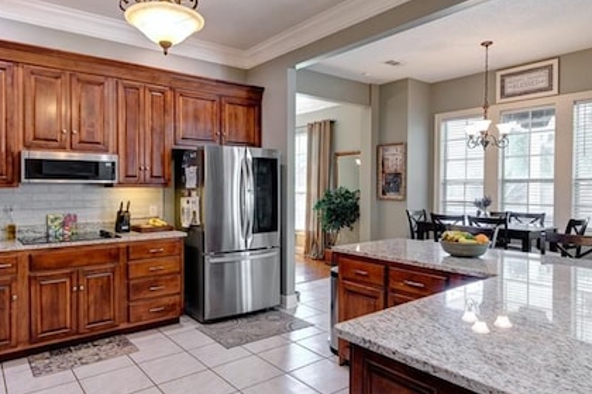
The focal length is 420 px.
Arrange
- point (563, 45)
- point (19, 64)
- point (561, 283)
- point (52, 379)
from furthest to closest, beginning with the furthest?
point (563, 45), point (19, 64), point (52, 379), point (561, 283)

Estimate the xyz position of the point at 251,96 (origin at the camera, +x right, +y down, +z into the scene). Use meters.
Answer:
(-0.54, -1.19, 5.09)

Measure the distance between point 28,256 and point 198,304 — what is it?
1.64 metres

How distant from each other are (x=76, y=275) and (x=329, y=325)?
2379mm

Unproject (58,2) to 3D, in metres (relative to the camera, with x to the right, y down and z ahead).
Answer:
(-2.12, -1.73, 3.74)

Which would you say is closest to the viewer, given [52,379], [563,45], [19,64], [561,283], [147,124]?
[561,283]

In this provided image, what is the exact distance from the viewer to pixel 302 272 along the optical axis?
696cm

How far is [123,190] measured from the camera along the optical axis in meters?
4.36

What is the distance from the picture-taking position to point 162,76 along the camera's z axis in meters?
4.35

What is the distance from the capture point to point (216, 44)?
4.92 meters

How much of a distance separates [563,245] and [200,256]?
3.08 meters

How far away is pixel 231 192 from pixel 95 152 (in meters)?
1.34

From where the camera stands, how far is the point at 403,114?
697 centimetres

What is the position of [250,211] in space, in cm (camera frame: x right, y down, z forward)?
(-49, 16, 443)

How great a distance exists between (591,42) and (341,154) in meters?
4.11

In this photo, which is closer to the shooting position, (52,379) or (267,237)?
(52,379)

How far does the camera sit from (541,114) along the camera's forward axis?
6.14m

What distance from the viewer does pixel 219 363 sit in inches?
128

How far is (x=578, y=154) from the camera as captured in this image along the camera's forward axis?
5781 millimetres

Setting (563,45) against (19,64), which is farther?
(563,45)

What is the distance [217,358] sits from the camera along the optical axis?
11.0 ft

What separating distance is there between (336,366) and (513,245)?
11.9ft

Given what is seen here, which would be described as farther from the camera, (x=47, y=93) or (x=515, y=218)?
(x=515, y=218)
